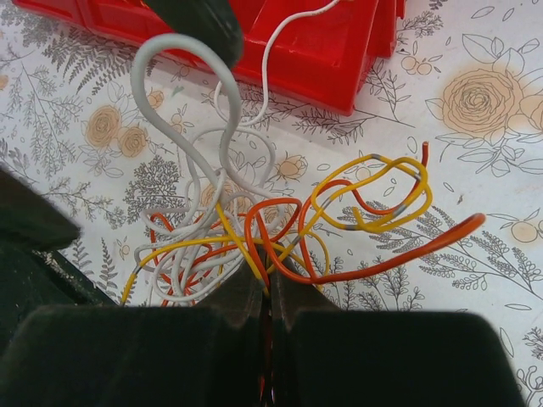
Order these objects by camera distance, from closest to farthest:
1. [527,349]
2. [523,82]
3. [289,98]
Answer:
[527,349], [523,82], [289,98]

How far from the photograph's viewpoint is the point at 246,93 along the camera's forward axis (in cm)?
24.7

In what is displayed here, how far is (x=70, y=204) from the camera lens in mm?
291

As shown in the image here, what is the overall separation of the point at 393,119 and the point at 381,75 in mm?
32

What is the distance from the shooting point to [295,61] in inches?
7.39

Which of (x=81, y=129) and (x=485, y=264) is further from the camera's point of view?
(x=81, y=129)

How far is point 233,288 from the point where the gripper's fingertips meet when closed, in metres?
0.059

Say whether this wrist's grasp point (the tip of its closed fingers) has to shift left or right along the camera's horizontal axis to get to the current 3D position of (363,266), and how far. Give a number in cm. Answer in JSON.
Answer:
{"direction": "right", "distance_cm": 5.6}

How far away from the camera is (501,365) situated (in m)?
0.031

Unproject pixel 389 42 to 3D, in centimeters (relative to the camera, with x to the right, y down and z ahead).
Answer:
(6.8, -9.5, 19.2)

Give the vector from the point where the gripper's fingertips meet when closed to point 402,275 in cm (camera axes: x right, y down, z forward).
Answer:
(7.6, 1.9, 3.9)

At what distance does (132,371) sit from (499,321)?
194mm

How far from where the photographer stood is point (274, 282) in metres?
0.097

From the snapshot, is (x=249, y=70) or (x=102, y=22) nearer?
(x=249, y=70)

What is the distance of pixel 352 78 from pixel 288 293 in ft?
0.429

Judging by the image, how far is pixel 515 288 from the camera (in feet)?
0.554

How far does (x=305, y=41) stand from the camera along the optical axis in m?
0.236

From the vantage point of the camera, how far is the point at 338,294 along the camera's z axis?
199mm

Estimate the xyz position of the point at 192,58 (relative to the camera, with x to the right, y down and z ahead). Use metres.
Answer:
(-0.055, -0.103, 0.230)

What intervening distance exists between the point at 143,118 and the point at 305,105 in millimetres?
141

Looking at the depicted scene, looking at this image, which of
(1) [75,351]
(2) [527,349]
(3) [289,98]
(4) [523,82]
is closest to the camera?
(1) [75,351]

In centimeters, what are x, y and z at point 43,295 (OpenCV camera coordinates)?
(-20.0, 7.8, 28.9)

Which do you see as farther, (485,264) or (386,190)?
(386,190)

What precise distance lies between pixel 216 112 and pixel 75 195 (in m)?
0.149

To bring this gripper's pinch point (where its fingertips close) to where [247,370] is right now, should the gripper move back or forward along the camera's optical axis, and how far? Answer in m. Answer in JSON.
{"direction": "back", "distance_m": 0.093}

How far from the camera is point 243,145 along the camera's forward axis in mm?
240

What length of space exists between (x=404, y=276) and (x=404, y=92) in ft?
0.370
